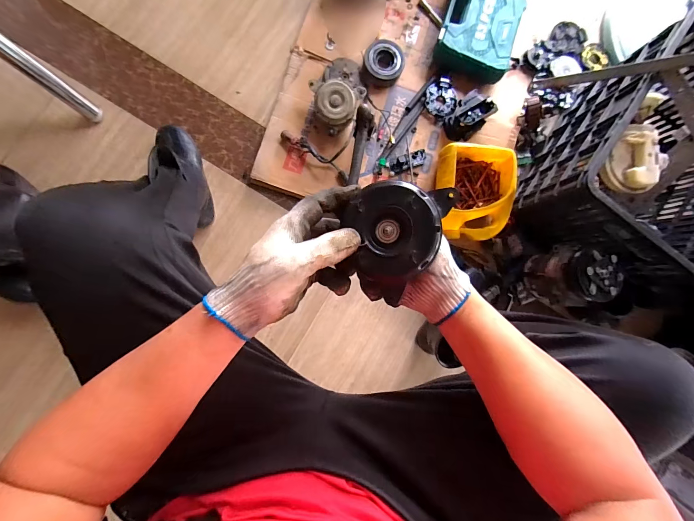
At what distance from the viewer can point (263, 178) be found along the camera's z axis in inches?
29.42

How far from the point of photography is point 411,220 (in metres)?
0.269

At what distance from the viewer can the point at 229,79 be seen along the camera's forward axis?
784 millimetres

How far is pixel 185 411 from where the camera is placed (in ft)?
0.922

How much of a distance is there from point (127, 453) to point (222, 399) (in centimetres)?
12.5

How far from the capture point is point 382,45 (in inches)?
30.24

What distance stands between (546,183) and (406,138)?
1.139 feet

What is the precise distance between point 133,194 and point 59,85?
59.1 centimetres

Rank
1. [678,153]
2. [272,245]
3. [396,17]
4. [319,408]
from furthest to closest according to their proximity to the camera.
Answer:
[396,17] → [678,153] → [319,408] → [272,245]

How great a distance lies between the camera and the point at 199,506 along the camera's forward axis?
1.092 ft

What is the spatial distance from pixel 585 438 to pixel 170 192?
0.558 meters

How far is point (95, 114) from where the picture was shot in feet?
2.384

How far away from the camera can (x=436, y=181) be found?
76.3 cm

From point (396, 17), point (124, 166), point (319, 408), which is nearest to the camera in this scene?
point (319, 408)

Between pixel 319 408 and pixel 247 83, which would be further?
pixel 247 83

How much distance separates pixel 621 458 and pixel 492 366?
11.0 cm

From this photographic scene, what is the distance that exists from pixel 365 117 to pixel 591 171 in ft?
1.485

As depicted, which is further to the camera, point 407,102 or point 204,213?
point 407,102

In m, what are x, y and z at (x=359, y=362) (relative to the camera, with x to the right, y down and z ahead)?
(0.032, 0.255, 0.761)

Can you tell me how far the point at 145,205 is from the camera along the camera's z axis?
13.70 inches

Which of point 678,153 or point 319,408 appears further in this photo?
point 678,153

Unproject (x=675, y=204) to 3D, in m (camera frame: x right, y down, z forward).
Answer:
(0.808, -0.138, 0.749)

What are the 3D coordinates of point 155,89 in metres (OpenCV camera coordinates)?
(-0.485, -0.433, 0.772)
